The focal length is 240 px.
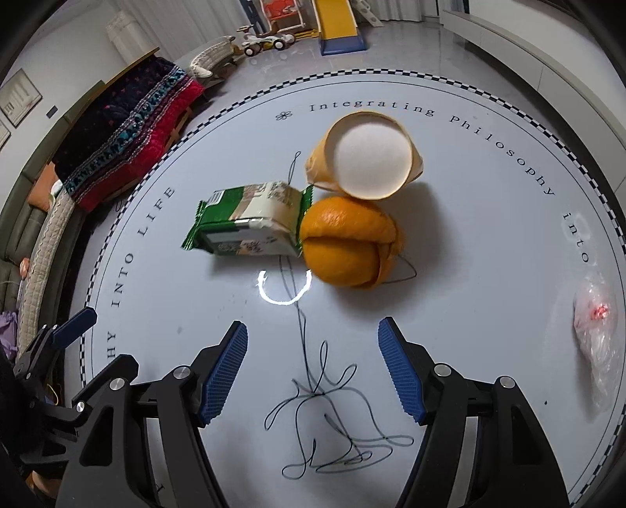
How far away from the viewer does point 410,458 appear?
4.31 inches

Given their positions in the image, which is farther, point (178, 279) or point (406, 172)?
point (178, 279)

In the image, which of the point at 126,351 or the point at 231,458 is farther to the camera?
the point at 126,351

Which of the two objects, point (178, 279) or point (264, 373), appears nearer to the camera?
point (264, 373)

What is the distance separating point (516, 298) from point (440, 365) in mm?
119

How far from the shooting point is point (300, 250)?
0.564ft

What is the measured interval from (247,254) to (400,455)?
189mm

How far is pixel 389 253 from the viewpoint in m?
0.133

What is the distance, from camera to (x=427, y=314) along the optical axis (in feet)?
0.482

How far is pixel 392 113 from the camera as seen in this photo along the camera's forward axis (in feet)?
0.768

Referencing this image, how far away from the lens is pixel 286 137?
259 millimetres

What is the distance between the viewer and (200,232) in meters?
0.175

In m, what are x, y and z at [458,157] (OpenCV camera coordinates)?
(0.144, -0.104, 0.188)

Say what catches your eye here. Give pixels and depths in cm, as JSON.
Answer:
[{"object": "table", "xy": [489, 242], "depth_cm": 15.1}]

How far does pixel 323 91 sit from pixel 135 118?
1.182 m

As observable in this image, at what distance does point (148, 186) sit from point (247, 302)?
0.305m

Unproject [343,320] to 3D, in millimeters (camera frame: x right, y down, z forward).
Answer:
(21, 39, 161)

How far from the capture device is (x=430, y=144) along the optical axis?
20.2 centimetres
